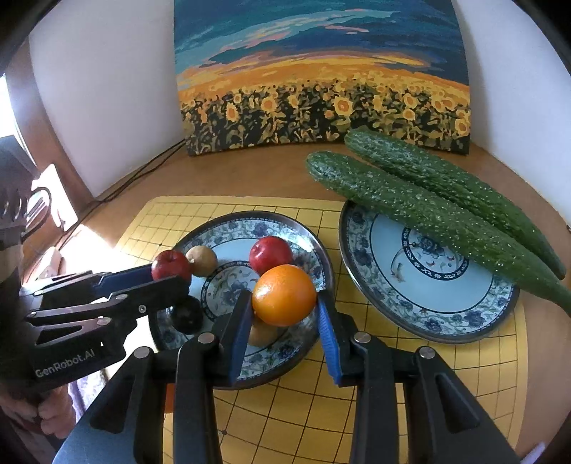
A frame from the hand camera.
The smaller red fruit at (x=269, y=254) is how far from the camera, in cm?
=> The camera is 14.4cm from the smaller red fruit at (x=269, y=254).
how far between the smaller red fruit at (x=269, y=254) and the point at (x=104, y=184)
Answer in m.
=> Around 0.503m, point to point.
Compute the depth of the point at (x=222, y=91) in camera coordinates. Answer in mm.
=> Close to 284mm.
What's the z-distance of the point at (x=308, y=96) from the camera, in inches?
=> Looks like 10.6in.
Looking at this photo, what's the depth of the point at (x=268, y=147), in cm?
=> Around 32.2cm.
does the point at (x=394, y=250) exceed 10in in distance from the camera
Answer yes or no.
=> No.
